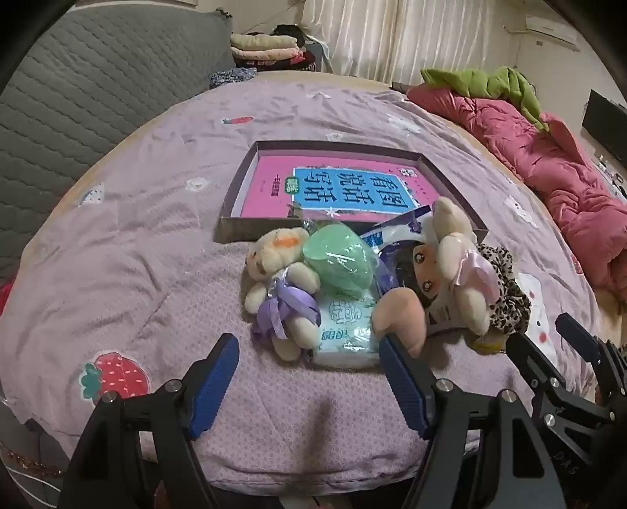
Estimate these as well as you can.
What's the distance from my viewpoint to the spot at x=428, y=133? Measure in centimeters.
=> The spot at x=428, y=133 sits about 52.1cm away.
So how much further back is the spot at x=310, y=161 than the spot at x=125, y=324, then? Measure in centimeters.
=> The gap is 19.8cm.
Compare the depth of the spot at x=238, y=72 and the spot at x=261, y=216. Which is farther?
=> The spot at x=238, y=72 is the farther one.
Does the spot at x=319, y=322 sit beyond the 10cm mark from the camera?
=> Yes
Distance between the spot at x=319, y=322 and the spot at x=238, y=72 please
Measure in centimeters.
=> About 153.8cm apart.
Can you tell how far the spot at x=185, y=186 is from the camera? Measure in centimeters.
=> Close to 28.8cm.
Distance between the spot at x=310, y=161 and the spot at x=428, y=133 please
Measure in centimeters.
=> Close to 41.2cm.
